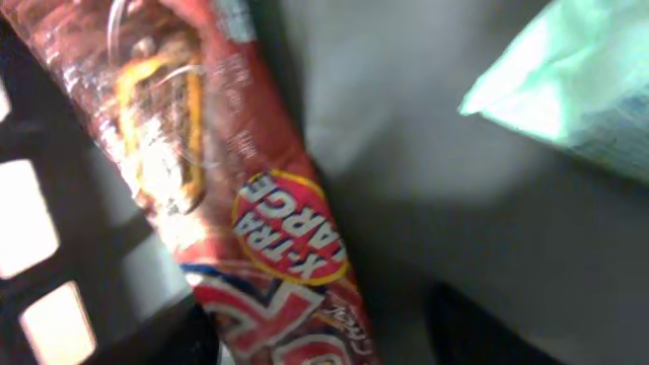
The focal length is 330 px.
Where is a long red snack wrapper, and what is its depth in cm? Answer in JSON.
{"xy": [152, 61], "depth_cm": 6.2}
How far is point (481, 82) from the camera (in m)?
0.071
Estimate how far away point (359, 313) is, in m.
0.083
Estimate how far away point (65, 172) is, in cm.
8.5
